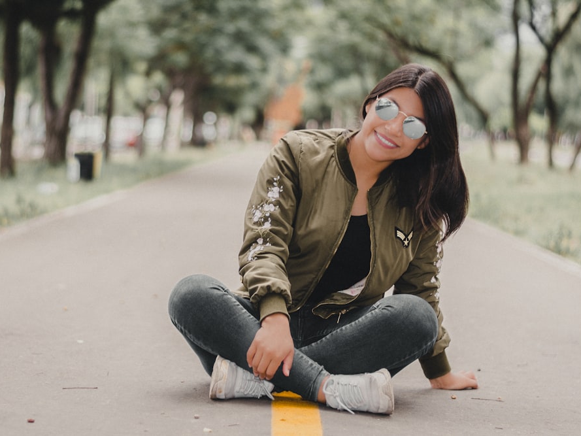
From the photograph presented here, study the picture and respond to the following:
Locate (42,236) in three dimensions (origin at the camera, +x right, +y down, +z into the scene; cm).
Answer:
(-282, 21, 1015)

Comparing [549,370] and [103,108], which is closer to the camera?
[549,370]

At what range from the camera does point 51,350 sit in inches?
190

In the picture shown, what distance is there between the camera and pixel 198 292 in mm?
3572

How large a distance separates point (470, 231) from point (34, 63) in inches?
636

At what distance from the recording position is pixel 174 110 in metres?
51.3

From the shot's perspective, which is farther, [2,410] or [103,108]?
[103,108]

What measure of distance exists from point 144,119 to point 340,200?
30.9m

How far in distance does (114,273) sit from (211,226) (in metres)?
4.38

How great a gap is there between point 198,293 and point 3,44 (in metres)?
16.0

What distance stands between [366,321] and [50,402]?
1.36 m

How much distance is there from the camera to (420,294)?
3.93m

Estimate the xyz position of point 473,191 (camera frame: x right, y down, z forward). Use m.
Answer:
(4.29, -0.63, 20.98)

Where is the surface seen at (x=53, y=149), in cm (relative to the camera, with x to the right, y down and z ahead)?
(-589, -171, 2224)

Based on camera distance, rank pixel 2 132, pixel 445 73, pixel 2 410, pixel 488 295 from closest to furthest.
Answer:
1. pixel 2 410
2. pixel 488 295
3. pixel 2 132
4. pixel 445 73

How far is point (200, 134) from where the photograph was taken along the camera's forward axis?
4962cm

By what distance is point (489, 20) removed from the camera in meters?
31.9

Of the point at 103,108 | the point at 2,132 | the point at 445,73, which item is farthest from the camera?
the point at 103,108

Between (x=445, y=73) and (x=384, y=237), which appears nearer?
(x=384, y=237)

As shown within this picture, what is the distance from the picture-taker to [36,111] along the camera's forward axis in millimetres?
58563

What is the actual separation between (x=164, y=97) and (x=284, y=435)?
3418cm

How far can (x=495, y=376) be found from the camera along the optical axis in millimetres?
4830

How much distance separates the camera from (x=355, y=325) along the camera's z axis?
3.69 metres
